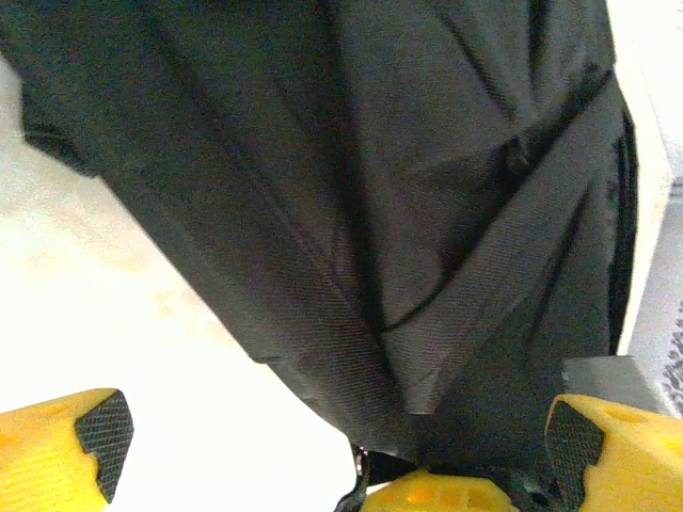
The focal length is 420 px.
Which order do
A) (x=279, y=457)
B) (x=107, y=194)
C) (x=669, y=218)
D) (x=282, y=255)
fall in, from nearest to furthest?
(x=282, y=255)
(x=107, y=194)
(x=279, y=457)
(x=669, y=218)

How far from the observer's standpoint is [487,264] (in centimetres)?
16.6

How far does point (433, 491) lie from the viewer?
172mm

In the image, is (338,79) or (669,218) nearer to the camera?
(338,79)

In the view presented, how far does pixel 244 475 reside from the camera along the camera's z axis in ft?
0.802

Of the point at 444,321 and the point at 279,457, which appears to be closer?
the point at 444,321

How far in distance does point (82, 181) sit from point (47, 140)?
21mm

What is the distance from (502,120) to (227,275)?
0.108 metres

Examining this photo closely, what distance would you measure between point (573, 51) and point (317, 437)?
25.9 centimetres

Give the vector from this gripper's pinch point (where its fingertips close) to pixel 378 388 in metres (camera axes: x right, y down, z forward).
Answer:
(0.015, 0.013, 0.060)

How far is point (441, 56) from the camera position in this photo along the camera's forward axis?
0.440 ft

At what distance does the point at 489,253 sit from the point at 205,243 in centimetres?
11.0

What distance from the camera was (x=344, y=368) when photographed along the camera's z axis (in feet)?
0.471

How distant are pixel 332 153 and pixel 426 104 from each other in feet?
0.113

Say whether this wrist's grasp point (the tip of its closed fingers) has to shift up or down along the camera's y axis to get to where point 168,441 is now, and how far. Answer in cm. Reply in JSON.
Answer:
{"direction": "down", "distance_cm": 5.9}

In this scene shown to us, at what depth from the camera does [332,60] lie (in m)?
0.126

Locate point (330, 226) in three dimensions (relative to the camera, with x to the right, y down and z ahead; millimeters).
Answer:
(-1, -11, 137)

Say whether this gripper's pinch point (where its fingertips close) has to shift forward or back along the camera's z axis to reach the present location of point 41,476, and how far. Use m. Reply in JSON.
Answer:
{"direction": "back", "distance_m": 0.025}

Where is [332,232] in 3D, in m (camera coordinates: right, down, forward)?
(-0.001, -0.009, 0.138)

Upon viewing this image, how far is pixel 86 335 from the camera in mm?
185

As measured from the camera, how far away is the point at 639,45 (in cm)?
58.5

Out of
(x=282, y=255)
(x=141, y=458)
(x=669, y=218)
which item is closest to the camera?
(x=282, y=255)

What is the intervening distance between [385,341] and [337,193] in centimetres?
5.5

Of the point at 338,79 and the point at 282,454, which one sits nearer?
the point at 338,79

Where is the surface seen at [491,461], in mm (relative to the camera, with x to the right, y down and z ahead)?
(77, 99, 205)

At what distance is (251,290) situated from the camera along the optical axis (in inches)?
4.88

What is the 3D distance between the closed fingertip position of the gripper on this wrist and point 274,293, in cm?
4.5
